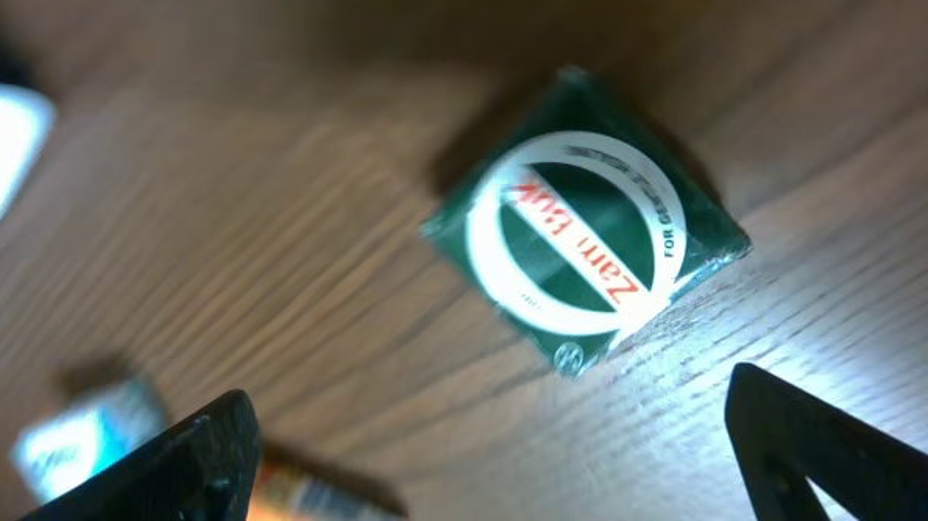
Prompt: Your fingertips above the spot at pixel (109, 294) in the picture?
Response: No.

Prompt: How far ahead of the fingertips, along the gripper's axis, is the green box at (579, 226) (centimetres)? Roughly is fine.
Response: Something like 5 centimetres.

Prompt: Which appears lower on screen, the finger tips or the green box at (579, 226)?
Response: In the photo, the finger tips appear lower than the green box at (579, 226).

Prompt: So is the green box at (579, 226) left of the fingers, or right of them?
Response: Right.

